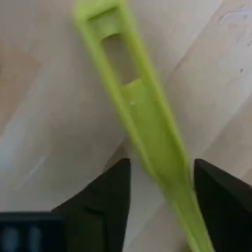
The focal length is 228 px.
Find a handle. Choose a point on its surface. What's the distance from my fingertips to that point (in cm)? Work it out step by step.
Where the fingertips would meet: pixel (163, 167), depth ≈ 11.0 cm
Handle: pixel (151, 133), depth ≈ 9.9 cm
Ahead = object depth − fingertip depth = 9.9 − 11.0 = -1.1 cm
Right of the fingertips ≈ -0.6 cm
Down from the fingertips ≈ -1.7 cm
Straight-line distance = √(ahead² + right² + down²) = √((-1.1)² + (-0.6)² + (-1.7)²) = 2.1 cm
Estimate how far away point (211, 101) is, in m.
0.114
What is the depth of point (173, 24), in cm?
8.9
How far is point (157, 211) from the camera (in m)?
0.137
